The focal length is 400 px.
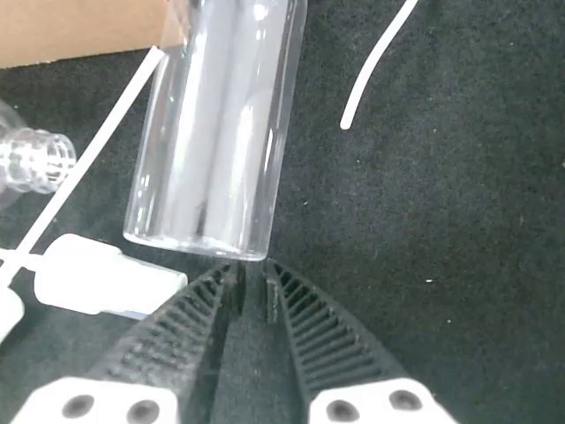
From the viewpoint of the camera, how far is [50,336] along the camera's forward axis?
0.141 m

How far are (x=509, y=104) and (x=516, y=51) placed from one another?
0.018 meters

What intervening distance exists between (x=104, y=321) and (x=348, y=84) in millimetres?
117

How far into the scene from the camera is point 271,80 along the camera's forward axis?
0.123 meters

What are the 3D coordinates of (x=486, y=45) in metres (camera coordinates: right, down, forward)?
(0.069, -0.054, 0.133)

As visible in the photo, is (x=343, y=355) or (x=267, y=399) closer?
(x=343, y=355)

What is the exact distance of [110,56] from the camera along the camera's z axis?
150 mm

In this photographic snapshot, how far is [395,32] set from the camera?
0.449 ft

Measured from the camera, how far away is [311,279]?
0.134 m

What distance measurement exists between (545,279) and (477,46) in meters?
0.079

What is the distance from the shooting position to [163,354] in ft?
0.294

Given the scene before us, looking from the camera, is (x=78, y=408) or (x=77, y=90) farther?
(x=77, y=90)

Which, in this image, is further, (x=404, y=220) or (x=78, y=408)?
(x=404, y=220)

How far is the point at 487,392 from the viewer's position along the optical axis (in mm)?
124

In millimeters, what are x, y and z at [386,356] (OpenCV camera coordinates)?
(24, 33, 91)

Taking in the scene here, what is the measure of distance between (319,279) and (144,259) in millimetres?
61

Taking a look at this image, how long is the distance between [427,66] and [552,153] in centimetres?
4.8

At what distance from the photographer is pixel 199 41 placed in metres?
0.122

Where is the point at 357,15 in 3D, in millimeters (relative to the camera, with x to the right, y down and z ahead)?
(28, -68, 141)

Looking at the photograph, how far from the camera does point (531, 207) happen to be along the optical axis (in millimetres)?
127

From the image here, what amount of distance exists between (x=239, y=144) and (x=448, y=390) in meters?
0.100
